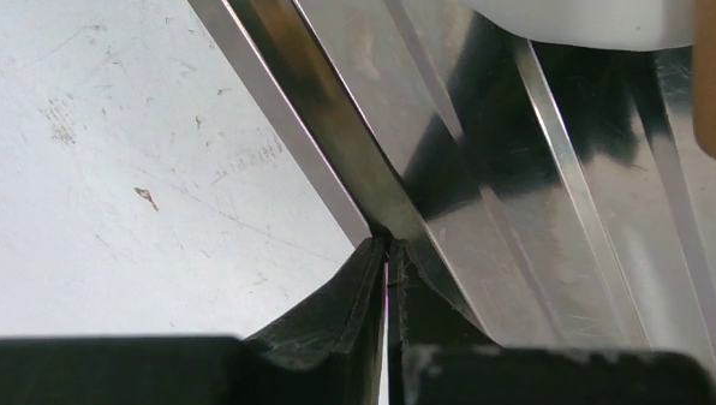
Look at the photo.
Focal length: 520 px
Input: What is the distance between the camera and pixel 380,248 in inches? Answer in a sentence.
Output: From the lens, pixel 380,248 is about 5.4in away.
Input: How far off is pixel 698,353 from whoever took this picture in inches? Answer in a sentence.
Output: From the lens, pixel 698,353 is about 5.5in away.
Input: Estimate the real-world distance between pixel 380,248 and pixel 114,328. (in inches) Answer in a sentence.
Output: Pixel 380,248 and pixel 114,328 are 8.9in apart.
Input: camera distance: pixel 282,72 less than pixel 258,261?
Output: Yes.
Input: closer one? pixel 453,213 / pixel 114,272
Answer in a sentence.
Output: Comparing pixel 453,213 and pixel 114,272, the smaller distance from the camera belongs to pixel 453,213.
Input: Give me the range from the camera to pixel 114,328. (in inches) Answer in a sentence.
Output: Along the camera's viewing axis, pixel 114,328 is 11.9in out.
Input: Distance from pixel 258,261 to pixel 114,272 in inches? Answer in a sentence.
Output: The vector from pixel 114,272 to pixel 258,261 has a length of 3.7in.
